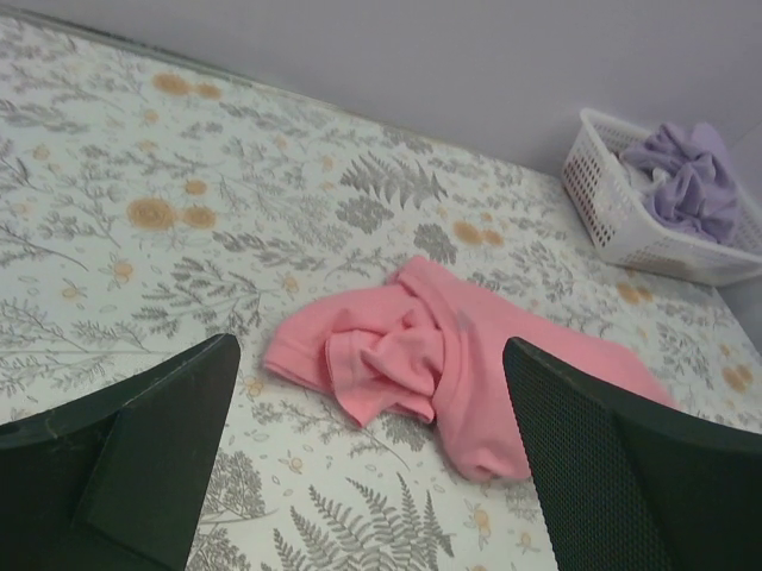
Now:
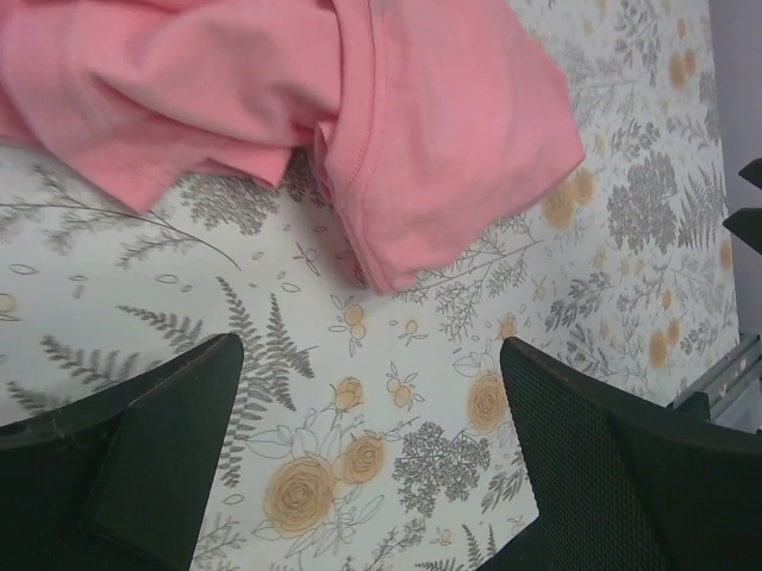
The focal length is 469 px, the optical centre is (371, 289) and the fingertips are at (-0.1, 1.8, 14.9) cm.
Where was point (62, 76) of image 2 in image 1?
[350, 351]
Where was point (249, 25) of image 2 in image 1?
[415, 336]
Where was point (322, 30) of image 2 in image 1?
[437, 338]
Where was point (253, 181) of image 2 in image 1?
[418, 419]
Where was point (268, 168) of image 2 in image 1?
[427, 409]
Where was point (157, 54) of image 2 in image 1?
[381, 347]
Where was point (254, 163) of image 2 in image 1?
[419, 406]
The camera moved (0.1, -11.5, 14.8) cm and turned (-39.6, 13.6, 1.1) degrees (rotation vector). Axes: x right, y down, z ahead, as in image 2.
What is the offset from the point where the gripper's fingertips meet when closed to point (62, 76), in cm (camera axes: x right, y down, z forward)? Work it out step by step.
In image 1: (350, 351)
Lens distortion: small
Corrected for the turn = (350, 351) rotated by (39.6, -13.6, -1.1) degrees = (214, -10)
Shift in x = 214 − 62 = 152 px
Pixels from centre = 214 − 371 = -157 px
Depth = (focal length × move right − pixels from centre × move ahead) ÷ shift = (469 × 0.1 − (-157) × 14.8) ÷ 152 = (46.9 − (-2323.6)) ÷ 152 = 2370.5 ÷ 152 = 15.6 cm
Right of the camera ≈ -10.5 cm
Down from the camera ≈ -7.2 cm
From the fingertips = (right, down, depth) − fingertips = (-10.5, -7.2, 15.6) − (-0.1, 1.8, 14.9) = (-10.4, -9.0, 0.7) cm
Would the fingertips close on that exact spot? no
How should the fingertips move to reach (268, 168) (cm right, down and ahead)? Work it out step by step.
In image 1: (427, 409)
Lens distortion: small
Corrected for the turn = (427, 409) rotated by (39.6, -13.6, -1.1) degrees = (309, 66)
Shift in y = 66 − 168 = -102 px
Pixels from centre = 66 − 289 = -223 px
Depth = (focal length × move down − pixels from centre × move ahead) ÷ shift = (469 × (-11.5) − (-223) × 14.8) ÷ (-102) = (-5393.5 − (-3300.4)) ÷ (-102) = -2093.1 ÷ (-102) = 20.5 cm
Right of the camera = (x − centre x) × depth ÷ focal length = (268 − 371) × 20.5 ÷ 469 = -4.5 cm
Down from the camera = (y − centre y) × depth ÷ focal length = (168 − 289) × 20.5 ÷ 469 = -5.3 cm
From the fingertips = (right, down, depth) − fingertips = (-4.5, -5.3, 20.5) − (-0.1, 1.8, 14.9) = (-4.4, -7.1, 5.6) cm
Would the fingertips close on that exact spot? no
